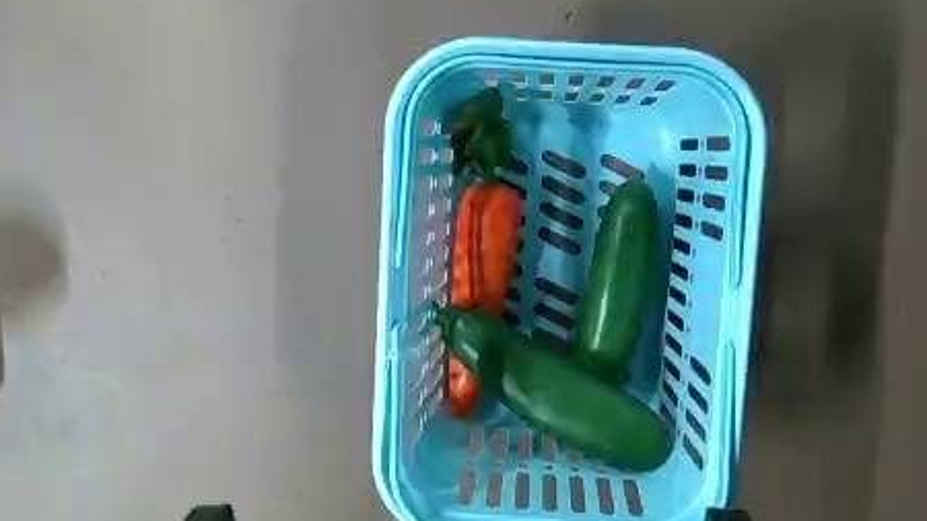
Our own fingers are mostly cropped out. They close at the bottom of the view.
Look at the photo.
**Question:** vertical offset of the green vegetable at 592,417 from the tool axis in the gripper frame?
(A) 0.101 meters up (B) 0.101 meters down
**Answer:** (B) 0.101 meters down

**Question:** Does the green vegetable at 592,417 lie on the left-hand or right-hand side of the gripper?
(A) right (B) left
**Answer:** (A) right

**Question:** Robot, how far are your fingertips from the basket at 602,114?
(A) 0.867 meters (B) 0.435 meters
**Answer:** (B) 0.435 meters

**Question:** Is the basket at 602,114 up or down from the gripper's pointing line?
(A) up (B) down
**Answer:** (A) up

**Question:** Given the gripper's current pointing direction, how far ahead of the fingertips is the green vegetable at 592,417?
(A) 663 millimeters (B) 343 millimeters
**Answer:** (B) 343 millimeters

